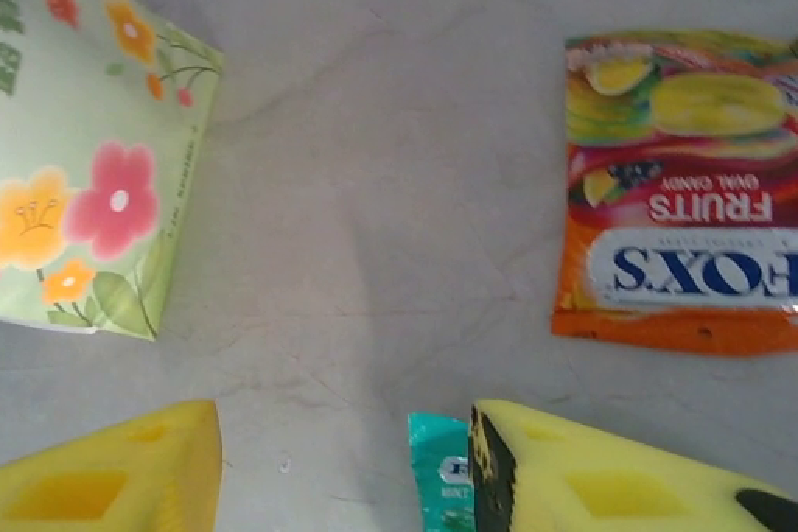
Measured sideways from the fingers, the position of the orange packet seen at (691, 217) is 0.153 m right.
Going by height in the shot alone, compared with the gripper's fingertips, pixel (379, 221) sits higher.
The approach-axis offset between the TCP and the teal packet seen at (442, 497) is 0.123 m.
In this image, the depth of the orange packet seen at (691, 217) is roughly 0.263 m.
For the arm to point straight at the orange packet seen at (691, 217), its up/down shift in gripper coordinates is 0.050 m down.
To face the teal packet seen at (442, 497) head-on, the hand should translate 0.048 m right and 0.172 m down.
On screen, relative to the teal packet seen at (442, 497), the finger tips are higher.
